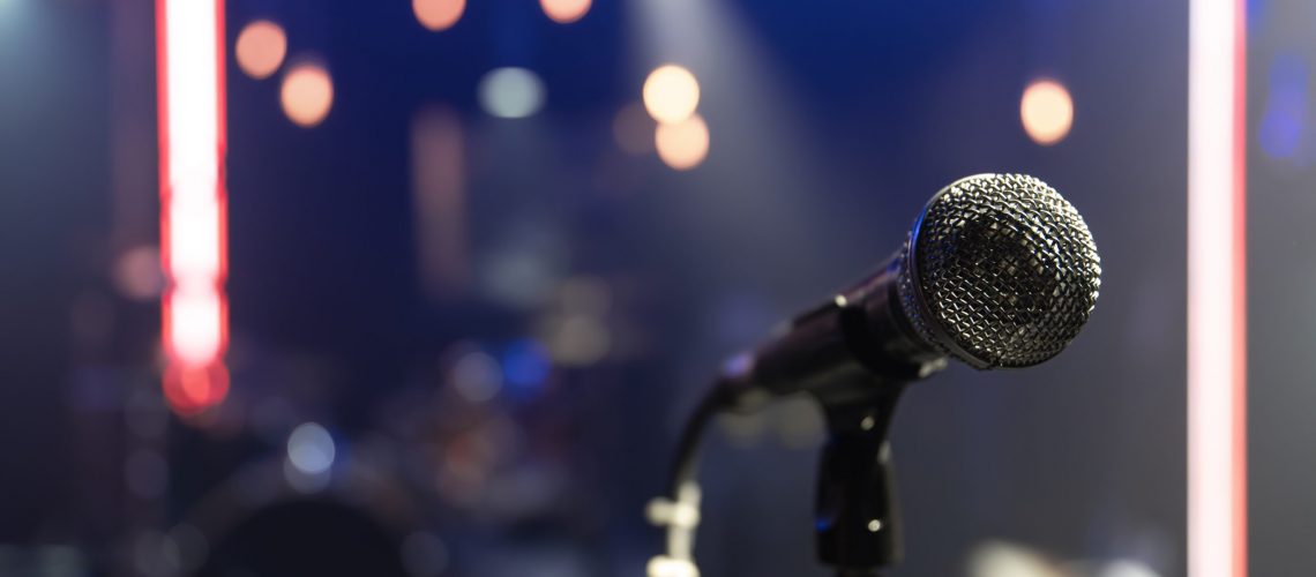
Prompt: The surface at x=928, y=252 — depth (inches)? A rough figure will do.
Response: 12 in

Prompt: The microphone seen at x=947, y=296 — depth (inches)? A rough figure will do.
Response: 12 in

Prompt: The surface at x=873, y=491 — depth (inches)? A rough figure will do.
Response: 16 in

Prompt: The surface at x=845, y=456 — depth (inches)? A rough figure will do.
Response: 16 in

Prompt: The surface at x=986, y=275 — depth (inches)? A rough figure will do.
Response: 12 in

